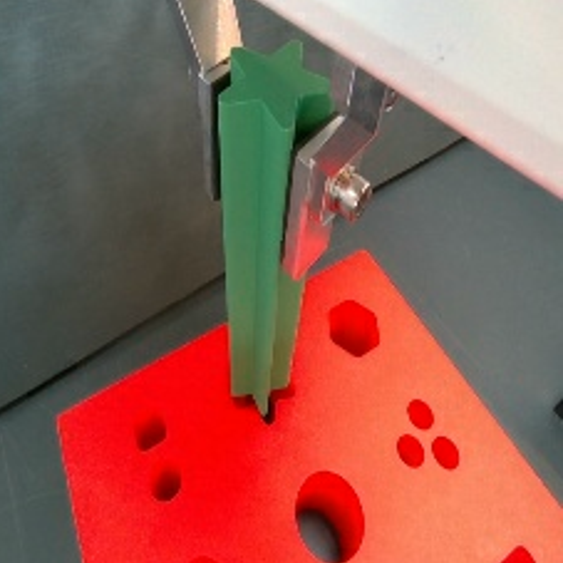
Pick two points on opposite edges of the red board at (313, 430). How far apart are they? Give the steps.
Actual size ≈ 25.5 cm
Endpoints: (60, 430), (499, 430)
Size in the image = 499 - 60 = 439 px
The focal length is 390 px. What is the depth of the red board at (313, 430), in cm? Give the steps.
Distance from the camera = focal length * actual size / size in the image = 390 * 25.5 / 439 = 22.7 cm
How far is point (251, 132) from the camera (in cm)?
12.1
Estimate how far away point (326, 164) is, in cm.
11.3
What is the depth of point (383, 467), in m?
0.214
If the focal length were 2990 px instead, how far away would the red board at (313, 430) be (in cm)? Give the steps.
Distance from the camera = focal length * actual size / size in the image = 2990 * 25.5 / 439 = 173.7 cm
